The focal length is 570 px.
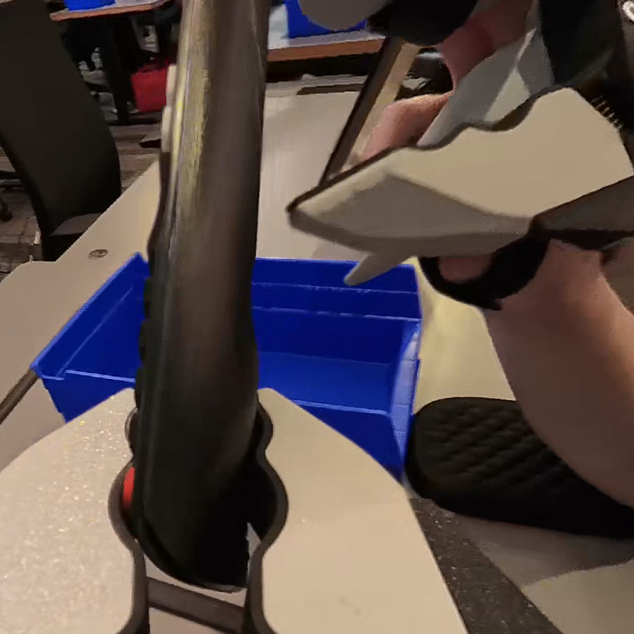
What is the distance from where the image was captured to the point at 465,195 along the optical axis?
0.468ft

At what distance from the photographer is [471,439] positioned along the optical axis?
1.583ft

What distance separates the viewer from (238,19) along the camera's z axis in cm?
11.9

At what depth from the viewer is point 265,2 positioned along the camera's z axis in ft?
0.424

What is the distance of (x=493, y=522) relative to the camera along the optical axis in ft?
1.429

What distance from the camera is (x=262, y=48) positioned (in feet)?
0.406

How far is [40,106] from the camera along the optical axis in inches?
53.47
